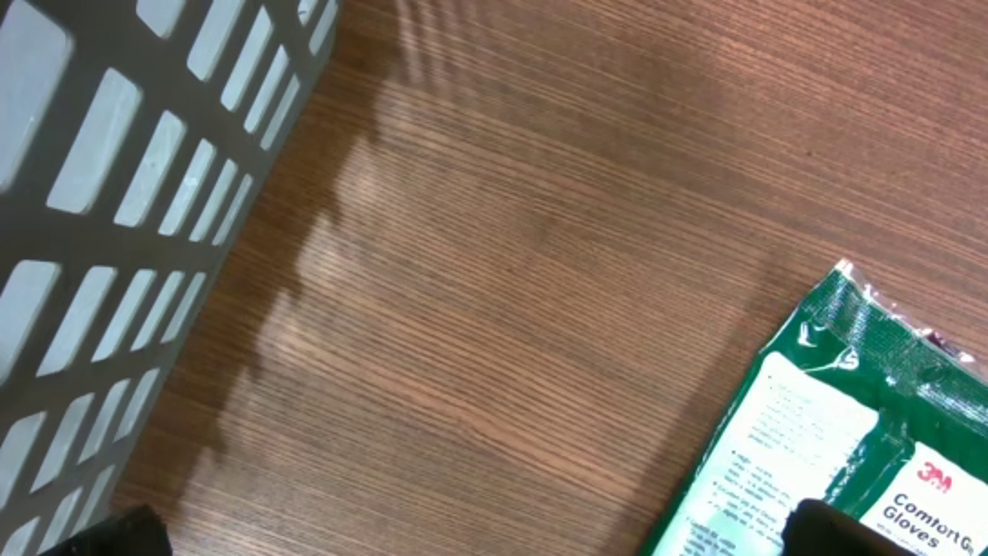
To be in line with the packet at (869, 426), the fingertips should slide 16 cm right.
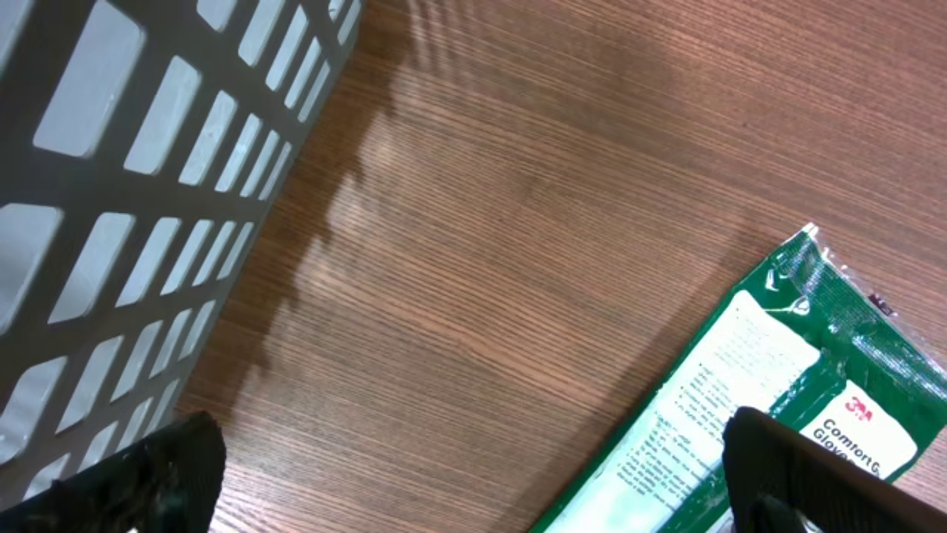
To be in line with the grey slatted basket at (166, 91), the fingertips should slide 7 cm left.
